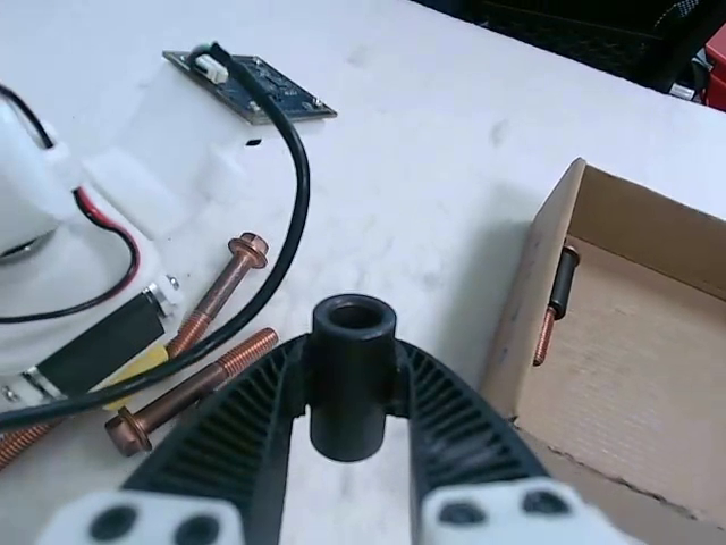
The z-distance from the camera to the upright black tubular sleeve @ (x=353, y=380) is 11.9 cm.
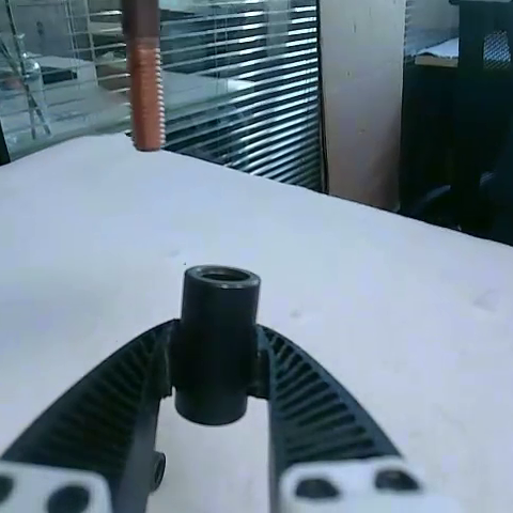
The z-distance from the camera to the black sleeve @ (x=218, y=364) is 12.4 cm.
